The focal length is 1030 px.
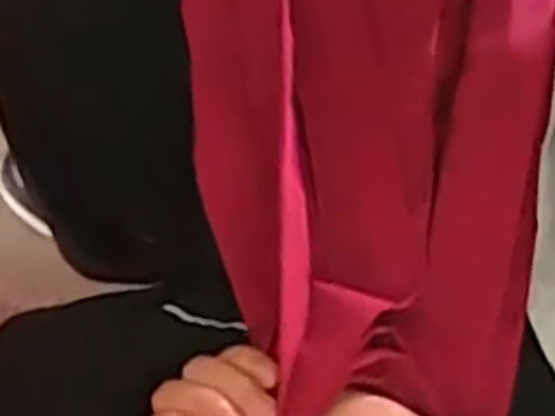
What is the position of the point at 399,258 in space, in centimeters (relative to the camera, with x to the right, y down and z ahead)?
(5.9, 2.4, 49.9)

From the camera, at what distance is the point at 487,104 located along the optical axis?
1.734ft

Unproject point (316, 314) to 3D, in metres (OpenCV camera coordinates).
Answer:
(0.018, 0.050, 0.480)

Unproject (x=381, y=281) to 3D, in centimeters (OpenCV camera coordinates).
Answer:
(5.0, 3.5, 49.4)

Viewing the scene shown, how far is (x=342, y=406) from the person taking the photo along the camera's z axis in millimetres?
453

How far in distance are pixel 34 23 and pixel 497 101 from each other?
355mm

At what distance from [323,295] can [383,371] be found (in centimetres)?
4.7

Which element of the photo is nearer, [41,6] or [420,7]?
[420,7]

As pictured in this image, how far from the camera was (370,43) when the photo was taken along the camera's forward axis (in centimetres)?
53.8

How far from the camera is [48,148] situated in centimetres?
79.3

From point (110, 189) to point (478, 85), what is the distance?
1.269 ft

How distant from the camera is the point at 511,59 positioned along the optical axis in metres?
0.534

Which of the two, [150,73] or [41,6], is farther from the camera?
[150,73]

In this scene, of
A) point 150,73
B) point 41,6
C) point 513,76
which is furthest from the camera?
point 150,73

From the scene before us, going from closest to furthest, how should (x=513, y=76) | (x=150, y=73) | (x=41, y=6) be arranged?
(x=513, y=76), (x=41, y=6), (x=150, y=73)

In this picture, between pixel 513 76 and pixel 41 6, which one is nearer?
pixel 513 76

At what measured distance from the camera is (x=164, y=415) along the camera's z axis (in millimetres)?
452

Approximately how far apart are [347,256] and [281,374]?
72 millimetres

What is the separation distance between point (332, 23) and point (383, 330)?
17.0 cm

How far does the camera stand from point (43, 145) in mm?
788

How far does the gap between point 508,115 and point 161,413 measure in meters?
0.229

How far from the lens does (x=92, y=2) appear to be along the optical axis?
2.443 ft

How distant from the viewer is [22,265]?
3.584ft
